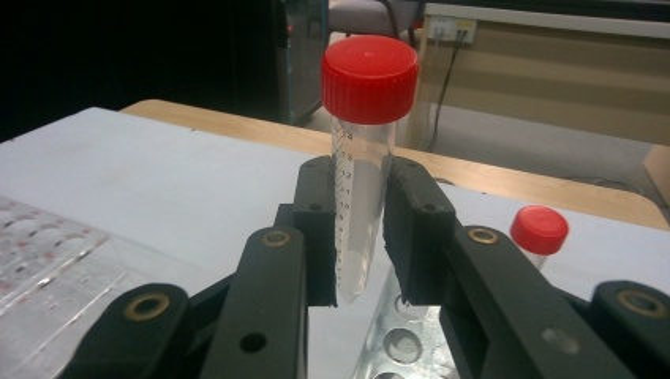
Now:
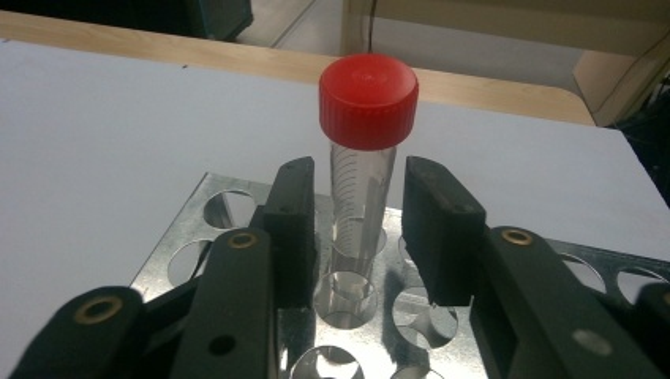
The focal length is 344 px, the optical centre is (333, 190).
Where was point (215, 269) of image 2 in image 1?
on the gripper
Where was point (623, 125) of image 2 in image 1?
out of view
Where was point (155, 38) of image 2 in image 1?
[287, 129]
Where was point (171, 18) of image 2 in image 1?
[263, 97]
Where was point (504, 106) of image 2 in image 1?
[580, 206]
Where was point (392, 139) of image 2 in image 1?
on the gripper
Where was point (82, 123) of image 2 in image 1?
[254, 196]
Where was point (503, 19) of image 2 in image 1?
[566, 113]
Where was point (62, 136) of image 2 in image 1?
[242, 204]
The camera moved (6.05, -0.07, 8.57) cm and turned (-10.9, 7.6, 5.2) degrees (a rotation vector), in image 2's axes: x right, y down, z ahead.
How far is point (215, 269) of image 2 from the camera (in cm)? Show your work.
Match in image 1: it moves with the camera, so can't triangulate
Depth ≈ 6.5 cm
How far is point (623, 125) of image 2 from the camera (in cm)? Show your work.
Match in image 1: out of view, so can't triangulate
Depth ≈ 107.8 cm
